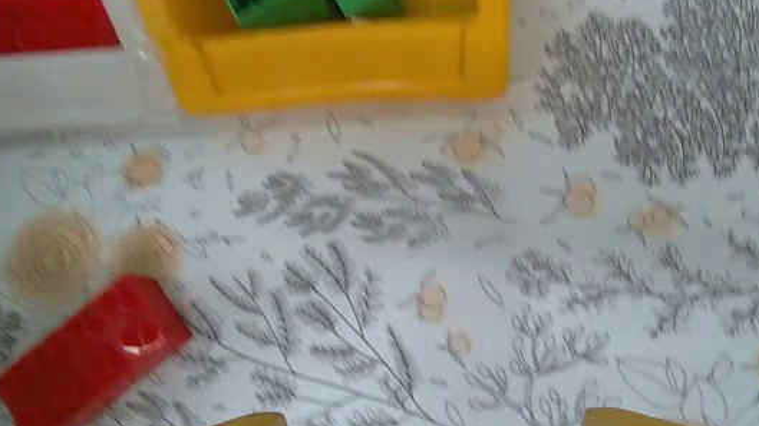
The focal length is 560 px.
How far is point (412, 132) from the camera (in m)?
0.226
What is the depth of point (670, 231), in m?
0.208
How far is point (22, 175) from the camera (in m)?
0.242
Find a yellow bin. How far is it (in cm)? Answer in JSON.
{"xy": [324, 59], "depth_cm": 19.3}
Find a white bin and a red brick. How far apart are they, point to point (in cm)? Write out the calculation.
White bin: pixel (52, 102), depth: about 20.4 cm
Red brick: pixel (88, 357), depth: about 20.3 cm
Difference in the image plane: about 9.5 cm
Depth difference = 20.4 - 20.3 = 0.1 cm
Straight-line distance = sqrt(difference in the image plane^2 + depth difference^2) = sqrt(9.5^2 + 0.1^2) = 9.5 cm
